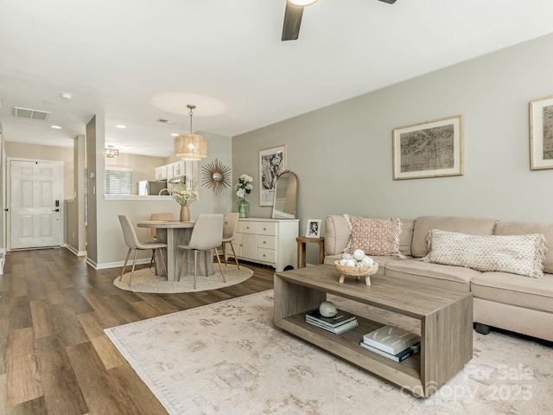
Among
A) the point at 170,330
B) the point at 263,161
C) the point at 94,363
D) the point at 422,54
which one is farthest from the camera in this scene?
the point at 263,161

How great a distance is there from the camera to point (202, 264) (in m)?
4.25

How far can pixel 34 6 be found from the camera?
7.22ft

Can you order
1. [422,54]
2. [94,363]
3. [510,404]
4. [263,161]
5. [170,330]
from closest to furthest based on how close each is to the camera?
[510,404], [94,363], [170,330], [422,54], [263,161]

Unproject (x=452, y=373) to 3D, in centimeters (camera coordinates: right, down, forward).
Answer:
(93, 88, 163)

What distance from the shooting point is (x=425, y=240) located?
313 cm

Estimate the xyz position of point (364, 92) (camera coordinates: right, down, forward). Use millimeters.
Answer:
(1113, -1463, 3918)

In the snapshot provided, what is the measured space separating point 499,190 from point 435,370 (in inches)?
83.9

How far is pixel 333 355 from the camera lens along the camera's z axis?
1929 millimetres

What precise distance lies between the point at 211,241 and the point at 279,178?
1.81 m

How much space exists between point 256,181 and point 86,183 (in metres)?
3.17

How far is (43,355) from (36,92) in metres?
3.32

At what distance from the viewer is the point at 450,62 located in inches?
123

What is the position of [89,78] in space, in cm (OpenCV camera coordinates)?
(-205, -142, 338)

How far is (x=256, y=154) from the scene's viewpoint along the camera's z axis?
5660 millimetres

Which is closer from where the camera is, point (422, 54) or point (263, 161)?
point (422, 54)

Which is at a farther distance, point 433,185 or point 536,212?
point 433,185

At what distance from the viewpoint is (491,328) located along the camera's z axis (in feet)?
7.73

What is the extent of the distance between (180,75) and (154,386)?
117 inches

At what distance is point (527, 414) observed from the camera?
1386 mm

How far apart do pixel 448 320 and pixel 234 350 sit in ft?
4.20

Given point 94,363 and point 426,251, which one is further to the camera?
point 426,251

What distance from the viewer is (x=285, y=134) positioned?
509 centimetres
